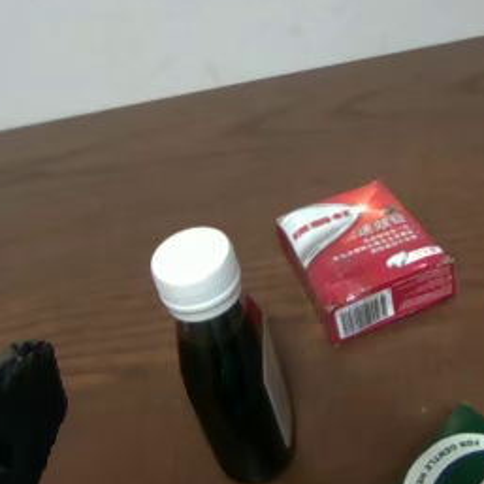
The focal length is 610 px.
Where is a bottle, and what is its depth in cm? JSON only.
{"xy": [232, 377], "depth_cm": 23.1}
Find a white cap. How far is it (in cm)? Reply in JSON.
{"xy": [194, 264], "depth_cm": 22.0}
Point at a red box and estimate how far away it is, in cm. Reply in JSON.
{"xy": [366, 257], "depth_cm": 31.9}
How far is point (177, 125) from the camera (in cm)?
56.1
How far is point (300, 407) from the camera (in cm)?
28.8
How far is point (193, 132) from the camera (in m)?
0.54
